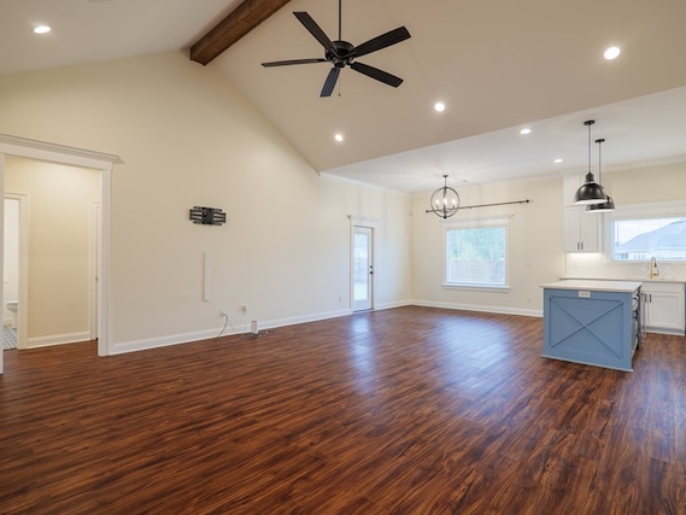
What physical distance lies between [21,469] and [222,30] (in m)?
5.22

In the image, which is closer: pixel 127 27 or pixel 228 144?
pixel 127 27

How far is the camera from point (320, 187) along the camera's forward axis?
793 cm

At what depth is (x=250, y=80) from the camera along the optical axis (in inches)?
248

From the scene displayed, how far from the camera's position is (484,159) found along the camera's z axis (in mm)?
6849

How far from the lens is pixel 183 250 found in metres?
5.83

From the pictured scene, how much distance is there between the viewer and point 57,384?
13.3ft

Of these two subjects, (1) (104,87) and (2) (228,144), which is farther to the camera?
(2) (228,144)

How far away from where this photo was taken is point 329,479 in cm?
238

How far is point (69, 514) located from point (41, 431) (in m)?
1.25

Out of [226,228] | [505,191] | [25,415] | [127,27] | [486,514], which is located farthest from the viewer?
[505,191]

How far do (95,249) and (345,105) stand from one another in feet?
14.9

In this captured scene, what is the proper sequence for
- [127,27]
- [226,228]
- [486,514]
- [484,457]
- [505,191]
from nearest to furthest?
[486,514] → [484,457] → [127,27] → [226,228] → [505,191]

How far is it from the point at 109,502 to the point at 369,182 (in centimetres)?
762

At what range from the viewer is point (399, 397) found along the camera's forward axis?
359cm

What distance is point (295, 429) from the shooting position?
2999 millimetres

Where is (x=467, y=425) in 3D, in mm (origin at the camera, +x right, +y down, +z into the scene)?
(994, 1335, 3035)

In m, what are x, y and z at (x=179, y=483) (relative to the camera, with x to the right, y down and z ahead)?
(-1.00, 1.38, 2.37)

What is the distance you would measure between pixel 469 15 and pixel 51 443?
5.48 metres

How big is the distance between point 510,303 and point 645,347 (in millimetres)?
3116

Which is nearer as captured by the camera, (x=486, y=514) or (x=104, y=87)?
(x=486, y=514)

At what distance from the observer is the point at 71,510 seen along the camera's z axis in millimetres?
2147

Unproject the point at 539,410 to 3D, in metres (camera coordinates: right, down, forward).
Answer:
(1.71, 1.33, 3.29)
